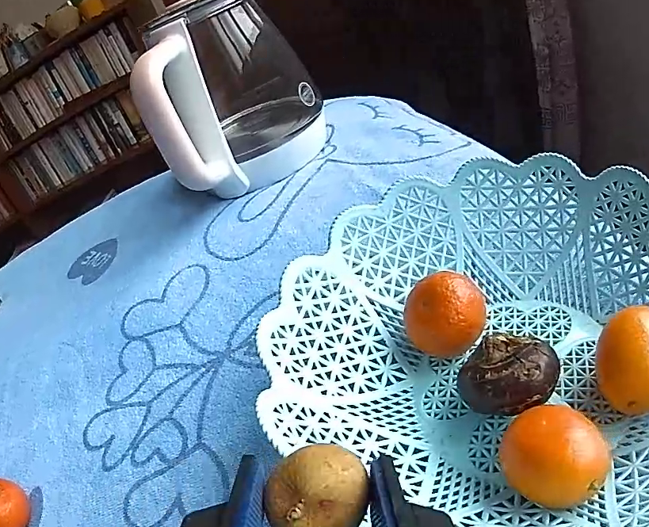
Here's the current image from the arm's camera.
From the camera's viewpoint, the farther of the basket at x=555, y=210 and the tan fruit at x=317, y=497 is the basket.
Measured from the camera, the spot at pixel x=631, y=203 is 21 cm away.
The spot at pixel x=197, y=352 and the spot at pixel x=256, y=58 differ in depth, and the closer of them is the spot at pixel x=197, y=352.
The photo places the spot at pixel x=481, y=404 at a depth of 18 cm.
The nearer to the camera, of the spot at pixel x=508, y=116 and the spot at pixel x=465, y=264, is the spot at pixel x=465, y=264.
The vector from the spot at pixel x=197, y=352 to the basket at x=555, y=210 has a length of 22 cm.
The distance from the camera to the spot at pixel x=554, y=289 is 23 cm.
